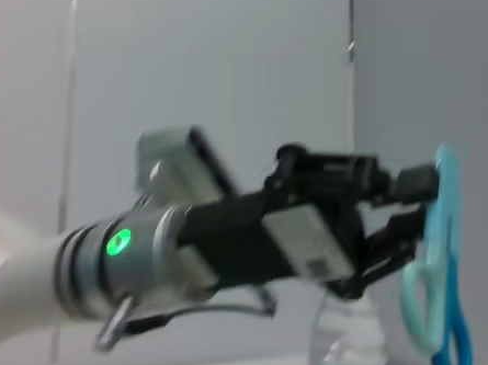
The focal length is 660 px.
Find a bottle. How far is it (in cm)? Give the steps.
Pixel: (348, 339)
Edge pixels: (313, 331), (383, 331)
Apparent size = 383 - 313 = 70 px
Real size ≈ 5.2 cm
Distance from the camera = focal length · real size / apparent size = 660 · 5.2 / 70 = 49.0 cm
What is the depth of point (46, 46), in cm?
81.7
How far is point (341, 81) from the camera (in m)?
0.99
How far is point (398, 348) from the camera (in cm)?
85.7
